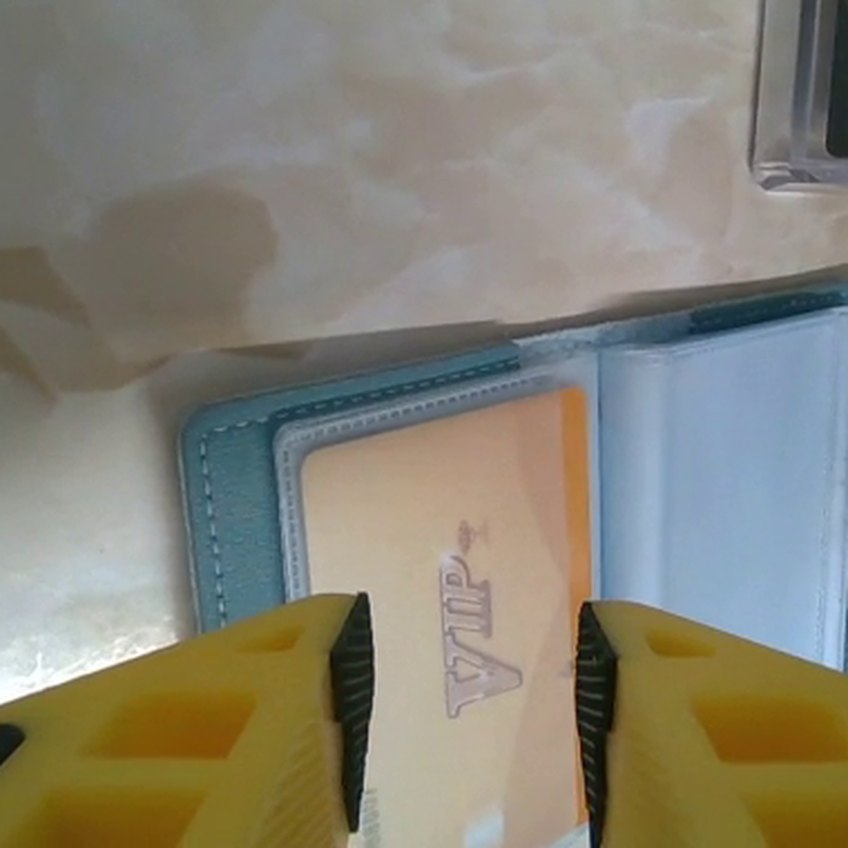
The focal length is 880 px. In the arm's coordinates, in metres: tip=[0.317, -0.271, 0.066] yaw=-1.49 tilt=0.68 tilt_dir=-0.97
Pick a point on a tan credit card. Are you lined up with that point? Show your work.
Tan credit card: pixel (440, 514)
Going straight down, the gripper lands at: (313, 523)
Error right in the image ≈ 0.021 m
Error up in the image ≈ -0.003 m
Image right, in the arm's axes = (cos(yaw), sin(yaw)) = (cos(-1.49), sin(-1.49)) = (0.081, -0.997)
Image up, in the arm's axes = (-sin(yaw), cos(yaw)) = (0.997, 0.081)
Move = error right × image right + error up × image up = 0.021 × (0.081, -0.997) + (-0.003) × (0.997, 0.081) = (-0.001, -0.021) m
Goal = tip + move = (0.317, -0.271) + (-0.001, -0.021) = (0.316, -0.292) m
Length of the move = √((-0.001)² + (-0.021)²) = 0.021 m
Lined up (within 0.02 m)? 0.021 ≥ 0.02, so no
